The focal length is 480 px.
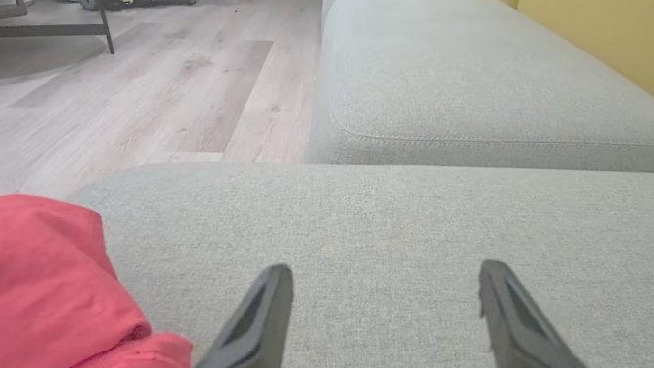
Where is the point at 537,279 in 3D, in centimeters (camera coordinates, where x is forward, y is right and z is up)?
(28.9, 13.5, -6.1)

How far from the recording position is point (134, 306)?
212 millimetres

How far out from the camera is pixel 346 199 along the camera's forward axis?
0.397 meters

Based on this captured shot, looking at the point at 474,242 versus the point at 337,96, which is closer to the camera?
the point at 474,242

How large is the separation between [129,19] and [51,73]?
3.192 feet

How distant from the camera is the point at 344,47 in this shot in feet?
3.081

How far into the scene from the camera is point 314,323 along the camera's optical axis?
26.7cm

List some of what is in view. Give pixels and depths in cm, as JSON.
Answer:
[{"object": "pale wood floor", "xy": [52, 90], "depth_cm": 175.6}]

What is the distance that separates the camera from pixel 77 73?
1.933 metres

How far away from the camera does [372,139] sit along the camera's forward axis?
2.027 feet

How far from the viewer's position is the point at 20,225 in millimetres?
208

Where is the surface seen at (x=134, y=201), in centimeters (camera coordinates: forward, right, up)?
(41.0, -15.7, -1.5)

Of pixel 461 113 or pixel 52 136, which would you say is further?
pixel 52 136

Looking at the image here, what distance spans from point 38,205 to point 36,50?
7.633 ft

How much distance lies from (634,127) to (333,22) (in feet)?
2.552

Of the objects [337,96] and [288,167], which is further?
[337,96]

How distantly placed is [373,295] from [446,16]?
97.2cm

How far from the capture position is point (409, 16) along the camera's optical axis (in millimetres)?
1100
